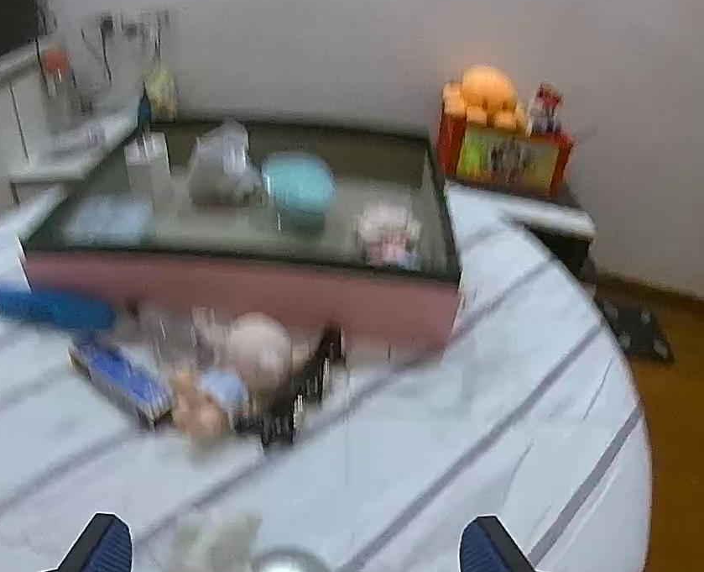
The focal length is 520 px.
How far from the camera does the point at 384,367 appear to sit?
0.30 meters

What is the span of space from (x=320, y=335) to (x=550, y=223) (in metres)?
1.02

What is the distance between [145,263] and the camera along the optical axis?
296 mm

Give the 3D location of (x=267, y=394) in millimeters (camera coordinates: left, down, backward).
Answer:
(45, 58, -271)

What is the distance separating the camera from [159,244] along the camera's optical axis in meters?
0.29

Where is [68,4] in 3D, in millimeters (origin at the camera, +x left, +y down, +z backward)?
(775, -878, -1195)

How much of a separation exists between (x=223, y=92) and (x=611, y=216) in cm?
125.3

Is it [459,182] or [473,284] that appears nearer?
[473,284]

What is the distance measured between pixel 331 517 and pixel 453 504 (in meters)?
0.06

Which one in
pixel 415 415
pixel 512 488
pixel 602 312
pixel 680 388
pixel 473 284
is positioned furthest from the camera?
pixel 602 312

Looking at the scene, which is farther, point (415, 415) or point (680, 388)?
point (680, 388)

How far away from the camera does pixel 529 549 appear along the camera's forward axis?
0.704 feet

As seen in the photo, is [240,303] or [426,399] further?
[240,303]

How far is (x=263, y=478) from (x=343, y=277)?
0.12 metres

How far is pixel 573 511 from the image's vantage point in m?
0.23

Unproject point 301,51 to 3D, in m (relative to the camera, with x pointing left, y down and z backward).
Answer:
(0.119, -0.653, -1.325)

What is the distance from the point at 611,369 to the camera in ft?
1.07

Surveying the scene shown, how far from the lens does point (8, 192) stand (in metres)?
1.13

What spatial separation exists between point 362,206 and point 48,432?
0.32m

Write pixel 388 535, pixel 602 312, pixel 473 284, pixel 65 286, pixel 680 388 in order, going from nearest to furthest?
pixel 388 535
pixel 65 286
pixel 473 284
pixel 680 388
pixel 602 312

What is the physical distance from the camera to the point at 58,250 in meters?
0.29

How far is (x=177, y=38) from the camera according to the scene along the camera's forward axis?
1.29m

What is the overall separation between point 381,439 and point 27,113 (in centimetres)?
138.2
